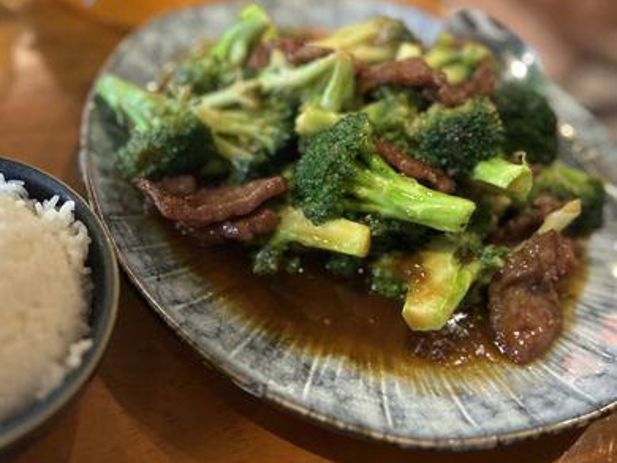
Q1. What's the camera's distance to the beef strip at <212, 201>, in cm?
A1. 47.5 centimetres.

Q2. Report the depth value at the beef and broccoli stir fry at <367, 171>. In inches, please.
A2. 18.6 inches.

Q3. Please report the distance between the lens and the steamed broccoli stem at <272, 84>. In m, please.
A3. 0.512 metres.

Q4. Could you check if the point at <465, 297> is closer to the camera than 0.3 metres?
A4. No.

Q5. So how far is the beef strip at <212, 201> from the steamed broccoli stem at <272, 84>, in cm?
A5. 6.6 centimetres.

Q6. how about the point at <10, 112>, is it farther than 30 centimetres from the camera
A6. Yes.

